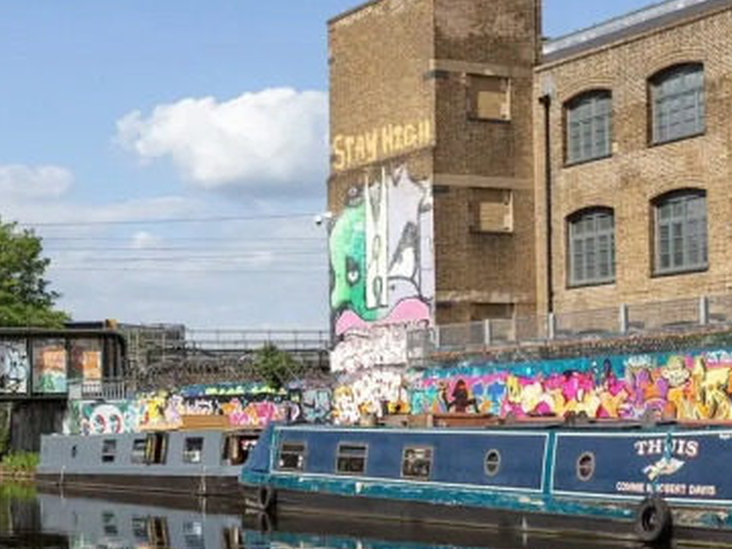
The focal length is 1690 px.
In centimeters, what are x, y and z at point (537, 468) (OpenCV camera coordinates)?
(280, 317, 2750)

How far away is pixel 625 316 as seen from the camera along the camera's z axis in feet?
114

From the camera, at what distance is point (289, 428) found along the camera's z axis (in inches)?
1330

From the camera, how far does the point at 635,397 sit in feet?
112

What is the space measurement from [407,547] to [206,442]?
15589mm

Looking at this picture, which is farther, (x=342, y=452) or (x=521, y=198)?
(x=521, y=198)

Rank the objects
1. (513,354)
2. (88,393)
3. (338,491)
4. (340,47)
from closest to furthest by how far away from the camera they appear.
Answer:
(338,491) → (513,354) → (340,47) → (88,393)

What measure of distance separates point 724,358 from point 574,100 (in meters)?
11.4

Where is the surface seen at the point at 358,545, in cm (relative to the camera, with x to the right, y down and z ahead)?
(-11, 440, 2732)

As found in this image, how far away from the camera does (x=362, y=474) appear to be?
31462 millimetres

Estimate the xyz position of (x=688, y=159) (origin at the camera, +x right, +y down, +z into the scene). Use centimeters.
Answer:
(715, -255, 3739)

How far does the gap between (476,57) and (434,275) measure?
555cm

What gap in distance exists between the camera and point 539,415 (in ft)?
118

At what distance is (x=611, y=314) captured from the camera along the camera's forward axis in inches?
1389

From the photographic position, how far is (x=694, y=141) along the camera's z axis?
37.2 m

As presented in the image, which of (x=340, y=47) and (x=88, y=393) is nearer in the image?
(x=340, y=47)

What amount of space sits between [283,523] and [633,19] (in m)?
15.5

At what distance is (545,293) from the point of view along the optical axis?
41965mm

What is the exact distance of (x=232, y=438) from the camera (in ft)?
133

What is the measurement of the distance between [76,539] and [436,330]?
42.6ft

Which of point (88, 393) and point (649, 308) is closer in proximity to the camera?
point (649, 308)

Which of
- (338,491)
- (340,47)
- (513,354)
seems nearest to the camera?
(338,491)

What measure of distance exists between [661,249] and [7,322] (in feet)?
106
